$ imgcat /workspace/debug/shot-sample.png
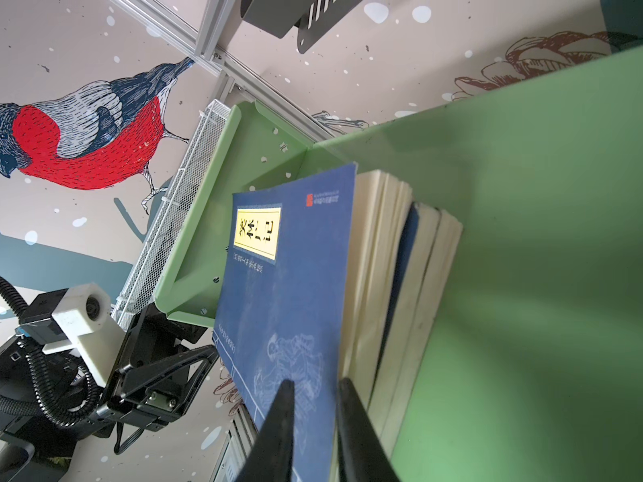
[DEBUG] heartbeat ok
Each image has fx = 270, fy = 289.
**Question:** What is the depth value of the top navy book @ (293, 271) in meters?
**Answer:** 0.141 meters

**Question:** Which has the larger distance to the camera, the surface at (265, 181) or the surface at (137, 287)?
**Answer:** The surface at (137, 287)

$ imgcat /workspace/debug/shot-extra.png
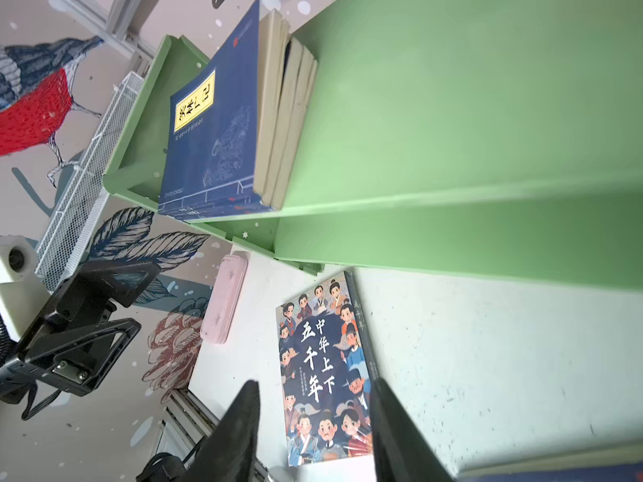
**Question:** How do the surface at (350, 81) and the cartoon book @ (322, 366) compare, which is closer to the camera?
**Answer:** The surface at (350, 81)

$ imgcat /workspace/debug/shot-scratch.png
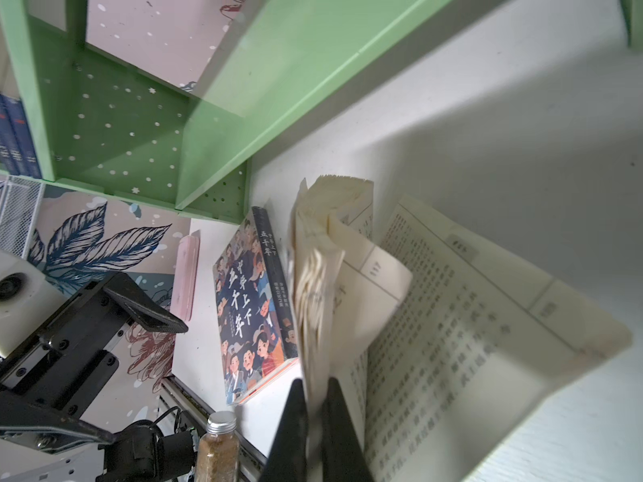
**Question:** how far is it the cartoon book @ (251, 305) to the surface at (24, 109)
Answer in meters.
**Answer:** 0.295 meters

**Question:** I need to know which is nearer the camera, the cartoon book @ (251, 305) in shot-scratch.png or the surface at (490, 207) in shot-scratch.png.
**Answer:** The surface at (490, 207) in shot-scratch.png

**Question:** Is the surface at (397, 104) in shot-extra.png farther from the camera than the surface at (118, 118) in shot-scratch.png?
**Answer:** No

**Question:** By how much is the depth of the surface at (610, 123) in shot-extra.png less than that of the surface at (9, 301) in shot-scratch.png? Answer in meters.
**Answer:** 0.080 meters

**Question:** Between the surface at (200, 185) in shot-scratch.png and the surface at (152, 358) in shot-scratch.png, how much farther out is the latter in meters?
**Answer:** 0.405 meters

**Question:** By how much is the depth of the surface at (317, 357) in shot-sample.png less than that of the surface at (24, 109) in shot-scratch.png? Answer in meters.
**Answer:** 0.090 meters

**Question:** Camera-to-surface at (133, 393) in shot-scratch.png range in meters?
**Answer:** 0.707 meters

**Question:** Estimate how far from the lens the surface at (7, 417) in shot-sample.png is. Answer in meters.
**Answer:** 0.244 meters

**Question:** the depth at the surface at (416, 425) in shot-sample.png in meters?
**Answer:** 0.114 meters

